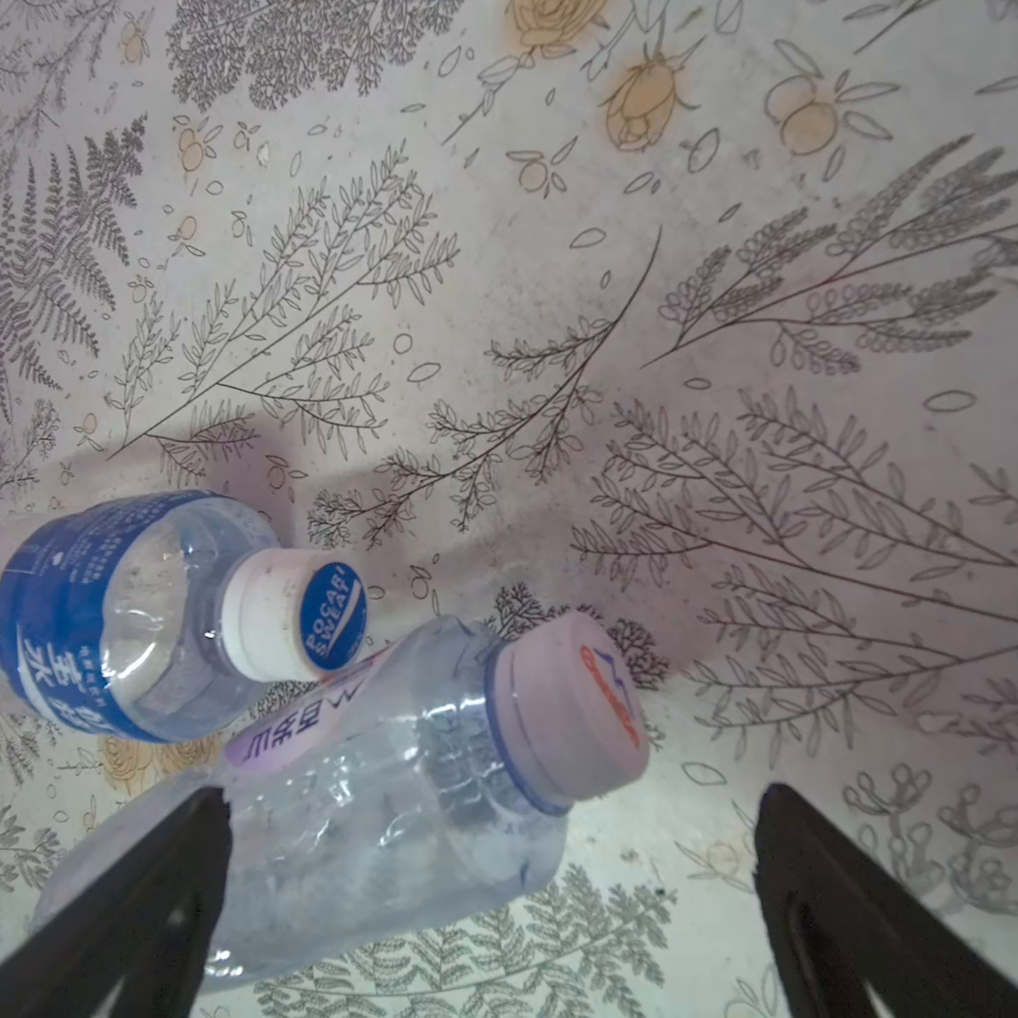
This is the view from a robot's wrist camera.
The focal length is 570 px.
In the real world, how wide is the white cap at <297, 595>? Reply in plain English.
It's about 0.034 m across.
